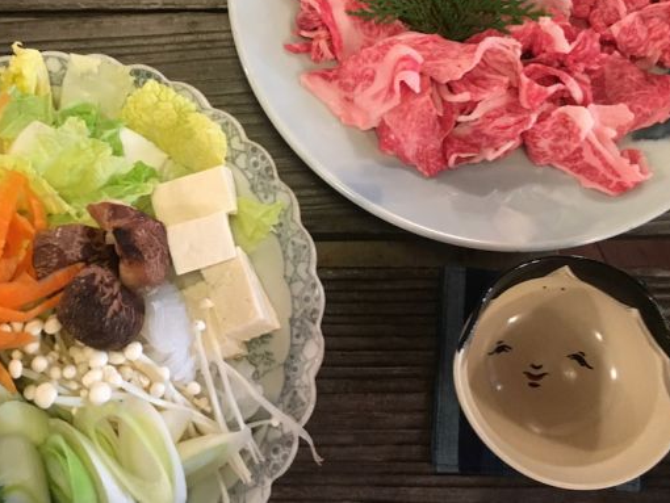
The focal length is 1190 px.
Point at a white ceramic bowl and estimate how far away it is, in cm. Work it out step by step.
Location: (572, 374)
Edge pixels: (490, 290), (656, 461)
Apparent size = √((656 − 490)² + (461 − 290)²) = 238 px
Real size ≈ 12.1 cm
Depth = focal length × real size ÷ apparent size = 1190 × 12.1 ÷ 238 = 60.5 cm
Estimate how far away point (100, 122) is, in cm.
62.5
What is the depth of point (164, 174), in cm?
63.2
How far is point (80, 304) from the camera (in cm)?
56.6
